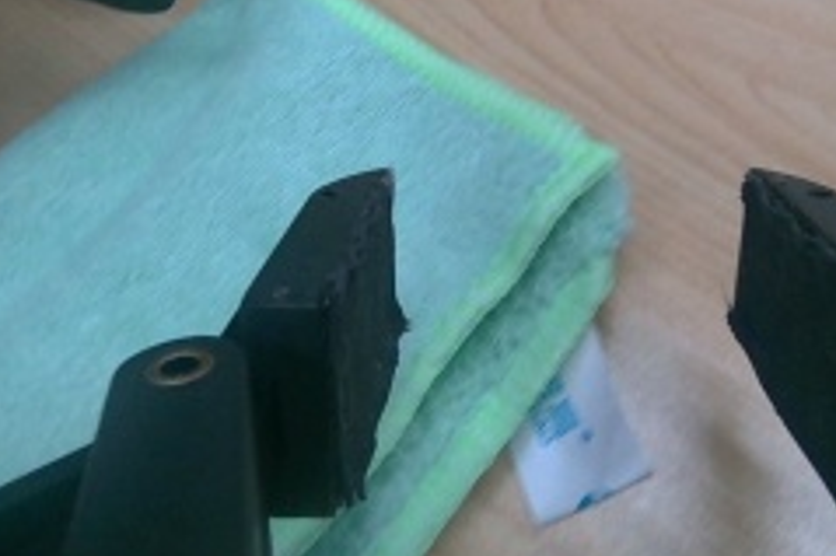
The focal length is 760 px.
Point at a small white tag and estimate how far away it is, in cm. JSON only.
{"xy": [578, 456], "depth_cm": 12.4}
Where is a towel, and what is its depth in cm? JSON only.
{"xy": [85, 257], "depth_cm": 15.0}
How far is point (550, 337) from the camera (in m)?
0.129
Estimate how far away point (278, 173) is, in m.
0.151
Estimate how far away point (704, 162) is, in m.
0.154
